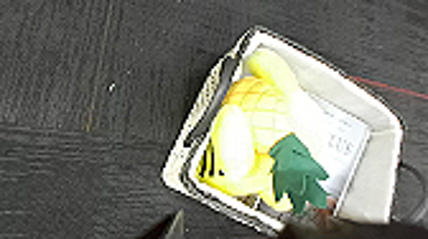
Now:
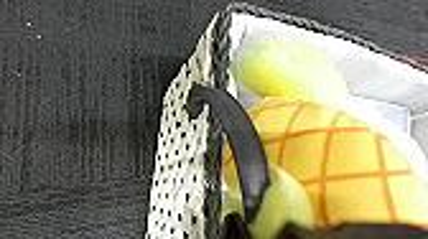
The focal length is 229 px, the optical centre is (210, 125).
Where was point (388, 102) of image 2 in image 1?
[356, 118]
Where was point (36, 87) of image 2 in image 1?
[136, 79]
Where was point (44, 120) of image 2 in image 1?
[138, 98]
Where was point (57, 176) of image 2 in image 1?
[140, 131]
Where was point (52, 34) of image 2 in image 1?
[147, 49]
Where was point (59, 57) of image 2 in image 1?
[150, 63]
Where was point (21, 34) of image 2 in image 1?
[132, 48]
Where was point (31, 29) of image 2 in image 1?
[137, 45]
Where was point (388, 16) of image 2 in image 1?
[391, 56]
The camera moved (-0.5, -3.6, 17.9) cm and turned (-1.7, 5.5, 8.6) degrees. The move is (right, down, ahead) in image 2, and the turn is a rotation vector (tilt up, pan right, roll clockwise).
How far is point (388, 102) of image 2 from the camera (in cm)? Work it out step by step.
In image 1: (356, 118)
Lens distortion: small
Without the rotation = (356, 118) rotated by (1.7, -5.5, -8.6) degrees = (324, 93)
Shift in x = 324 − 388 = -64 px
Pixels from centre = 324 − 210 = 114 px
Depth = (focal length × move right − pixels from centre × move ahead) / shift = (229 × (-0.5) − 114 × 17.9) / (-64) = (-114.5 − 2040.6) / (-64) = -2155.1 / (-64) = 33.7 cm
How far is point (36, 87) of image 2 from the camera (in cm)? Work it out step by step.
In image 1: (136, 79)
Lens distortion: small
Without the rotation = (136, 79) rotated by (1.7, -5.5, -8.6) degrees = (103, 84)
Shift in x = 103 − 36 = 67 px
Pixels from centre = 103 − 210 = -107 px
Depth = (focal length × move right − pixels from centre × move ahead) / shift = (229 × (-0.5) − (-107) × 17.9) / 67 = (-114.5 − (-1915.3)) / 67 = 1800.8 / 67 = 26.9 cm
